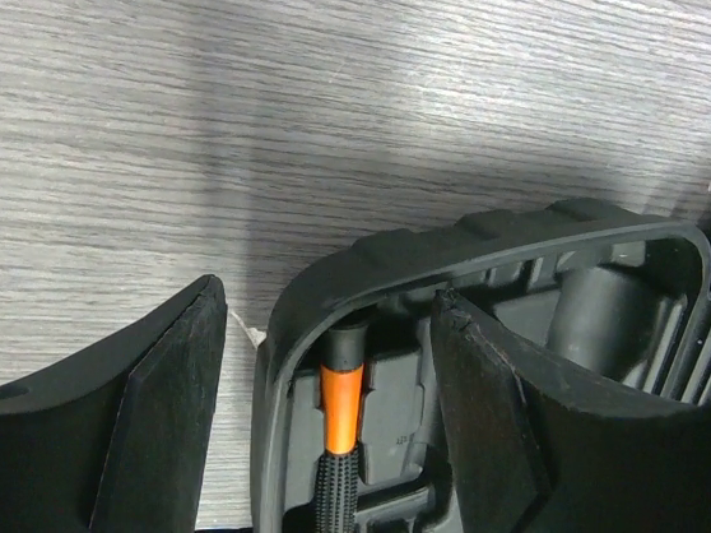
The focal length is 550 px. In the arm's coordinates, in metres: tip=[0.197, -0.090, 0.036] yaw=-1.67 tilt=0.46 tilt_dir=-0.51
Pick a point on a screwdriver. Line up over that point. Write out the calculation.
Screwdriver: at (344, 338)
Spot straight below the gripper: (327, 295)
Offset right in the picture ~ 0.001 m
Offset up in the picture ~ -0.003 m
Picture right, in the arm's axes = (cos(yaw), sin(yaw)) = (cos(-1.67), sin(-1.67)) = (-0.099, -0.995)
Picture up, in the arm's axes = (-sin(yaw), cos(yaw)) = (0.995, -0.099)
Move = offset right * picture right + offset up * picture up = 0.001 * (-0.099, -0.995) + (-0.003) * (0.995, -0.099) = (-0.003, -0.001) m
Goal = tip + move = (0.197, -0.090) + (-0.003, -0.001) = (0.194, -0.091) m
Distance to move = sqrt((-0.003)**2 + (-0.001)**2) = 0.003 m
Lined up already (within 0.02 m)? 0.003 < 0.02, so yes
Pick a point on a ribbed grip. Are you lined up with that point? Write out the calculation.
Ribbed grip: at (337, 468)
Spot straight below the gripper: (327, 295)
Offset right in the picture ~ -0.001 m
Offset up in the picture ~ -0.049 m
Picture right, in the arm's axes = (cos(yaw), sin(yaw)) = (cos(-1.67), sin(-1.67)) = (-0.099, -0.995)
Picture up, in the arm's axes = (-sin(yaw), cos(yaw)) = (0.995, -0.099)
Move = offset right * picture right + offset up * picture up = -0.001 * (-0.099, -0.995) + (-0.049) * (0.995, -0.099) = (-0.049, 0.006) m
Goal = tip + move = (0.197, -0.090) + (-0.049, 0.006) = (0.148, -0.084) m
Distance to move = sqrt((-0.049)**2 + 0.006**2) = 0.049 m
Lined up (within 0.02 m)? 0.049 >= 0.02, so no
